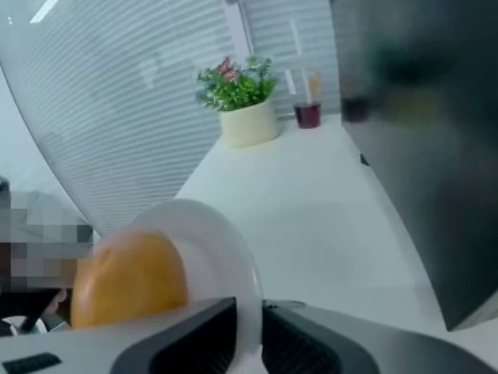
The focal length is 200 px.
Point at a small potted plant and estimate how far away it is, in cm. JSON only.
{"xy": [236, 92], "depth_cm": 37.4}
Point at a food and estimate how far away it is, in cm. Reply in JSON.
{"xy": [106, 292], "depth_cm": 9.5}
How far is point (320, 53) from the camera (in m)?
0.410
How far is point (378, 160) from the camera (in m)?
0.188
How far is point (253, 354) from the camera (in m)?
0.095
